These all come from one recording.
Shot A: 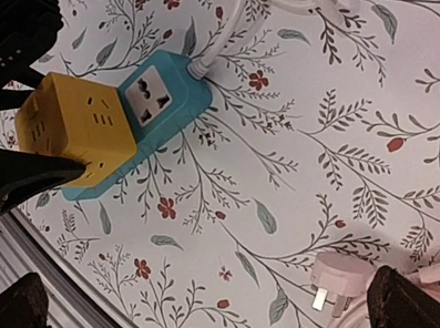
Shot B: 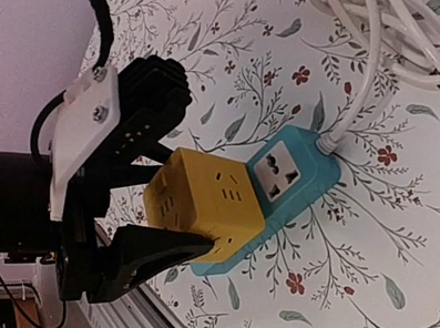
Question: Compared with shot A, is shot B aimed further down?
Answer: No.

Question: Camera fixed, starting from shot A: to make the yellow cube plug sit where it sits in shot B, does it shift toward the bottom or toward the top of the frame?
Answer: Toward the bottom.

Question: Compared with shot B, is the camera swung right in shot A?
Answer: Yes.

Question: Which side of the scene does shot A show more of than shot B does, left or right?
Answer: Right.

